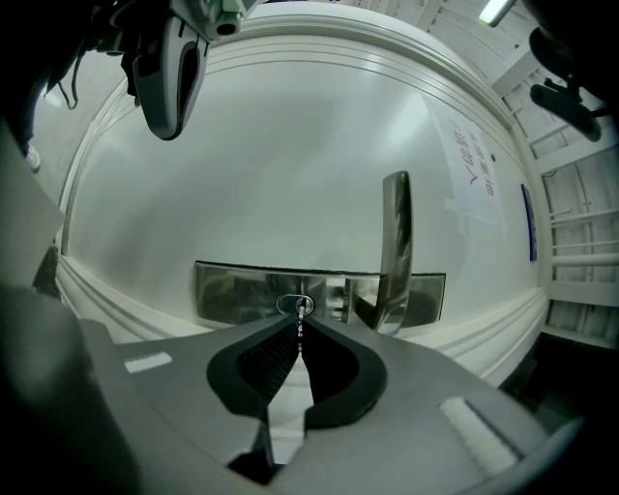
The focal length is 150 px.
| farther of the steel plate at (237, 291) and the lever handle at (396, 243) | steel plate |
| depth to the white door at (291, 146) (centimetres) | 17.3 |
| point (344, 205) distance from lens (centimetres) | 17.0 |
